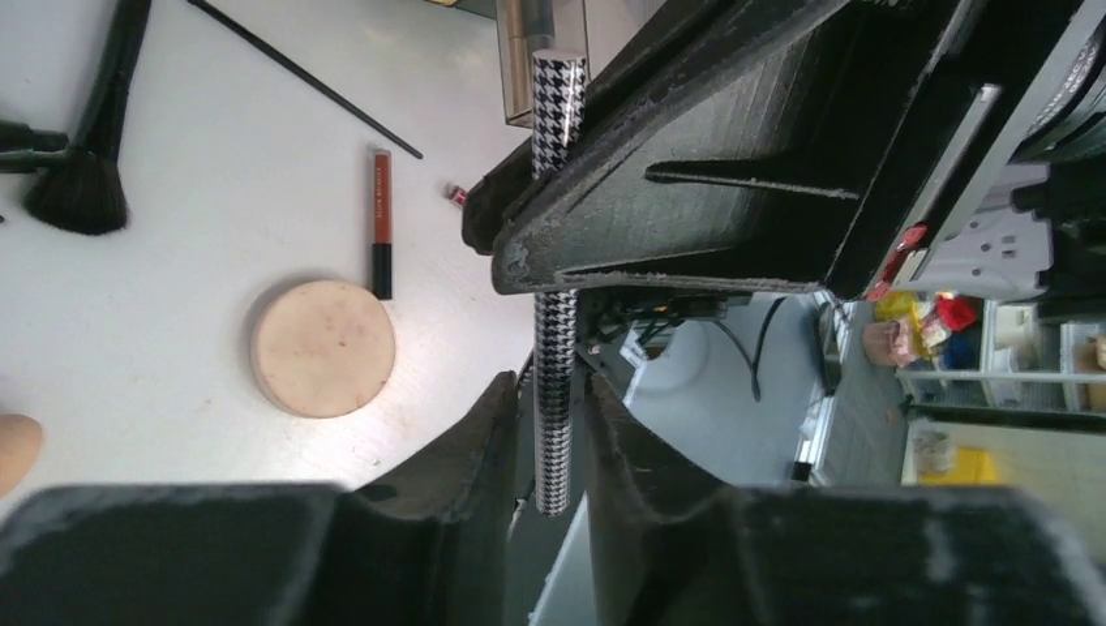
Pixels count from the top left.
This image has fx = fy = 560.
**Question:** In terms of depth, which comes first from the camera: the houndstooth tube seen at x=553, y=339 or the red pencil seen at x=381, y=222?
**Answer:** the houndstooth tube

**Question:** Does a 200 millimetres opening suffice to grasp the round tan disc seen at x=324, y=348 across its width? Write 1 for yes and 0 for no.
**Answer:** 1

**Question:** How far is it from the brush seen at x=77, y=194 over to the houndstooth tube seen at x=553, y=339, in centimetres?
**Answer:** ~27.8 centimetres

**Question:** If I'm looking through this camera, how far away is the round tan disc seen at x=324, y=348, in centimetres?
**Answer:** ~34.8 centimetres

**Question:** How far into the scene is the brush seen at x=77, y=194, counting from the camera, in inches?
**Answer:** ~10.5 inches

